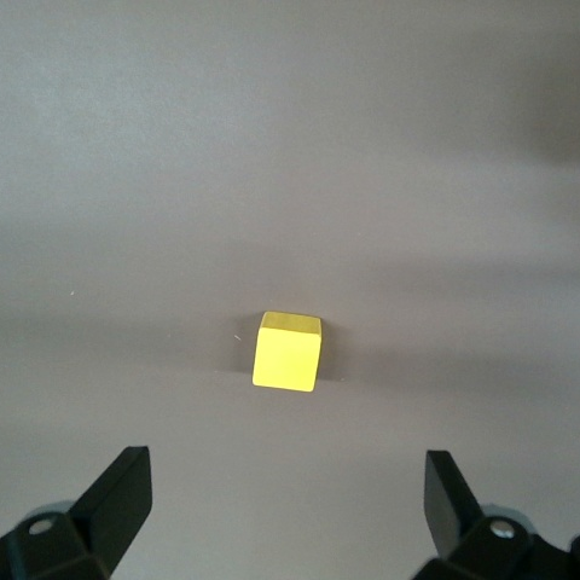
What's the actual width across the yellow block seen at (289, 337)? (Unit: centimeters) About 5.0 cm across.
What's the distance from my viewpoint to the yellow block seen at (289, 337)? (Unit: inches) Roughly 14.4 in.
